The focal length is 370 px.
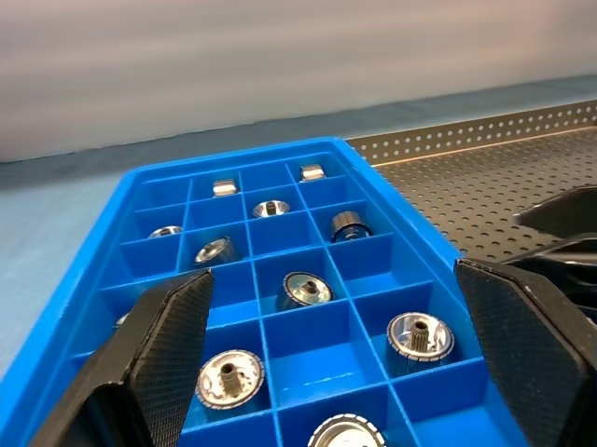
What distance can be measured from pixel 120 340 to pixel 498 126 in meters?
0.58

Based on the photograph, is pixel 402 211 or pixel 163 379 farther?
pixel 402 211

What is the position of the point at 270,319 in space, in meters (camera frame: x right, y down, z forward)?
(-0.017, 0.055, 0.213)

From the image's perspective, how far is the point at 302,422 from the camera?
0.17m

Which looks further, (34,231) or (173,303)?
(34,231)

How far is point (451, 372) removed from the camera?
6.94 inches

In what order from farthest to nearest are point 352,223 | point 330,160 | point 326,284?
point 330,160
point 352,223
point 326,284

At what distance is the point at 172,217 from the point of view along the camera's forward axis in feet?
1.15

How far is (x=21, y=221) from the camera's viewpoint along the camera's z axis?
44.5cm

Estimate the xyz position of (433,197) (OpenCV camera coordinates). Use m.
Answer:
(0.147, -0.030, 0.401)

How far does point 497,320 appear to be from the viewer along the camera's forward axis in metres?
0.08

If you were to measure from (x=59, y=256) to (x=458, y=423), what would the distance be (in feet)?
1.24

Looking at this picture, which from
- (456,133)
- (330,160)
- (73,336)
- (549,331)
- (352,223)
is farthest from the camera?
(456,133)

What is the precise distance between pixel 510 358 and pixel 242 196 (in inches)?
11.84

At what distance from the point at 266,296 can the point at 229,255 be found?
1.75 inches

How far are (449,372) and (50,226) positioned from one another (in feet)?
1.45

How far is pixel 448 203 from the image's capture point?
387 mm

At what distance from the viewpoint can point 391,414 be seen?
17.2cm

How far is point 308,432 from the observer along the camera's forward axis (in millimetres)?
172

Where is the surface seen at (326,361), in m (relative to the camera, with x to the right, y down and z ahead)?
(0.017, 0.083, 0.223)

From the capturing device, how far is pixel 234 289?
0.27 meters

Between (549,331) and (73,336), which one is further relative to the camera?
(73,336)

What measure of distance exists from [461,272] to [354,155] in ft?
0.94
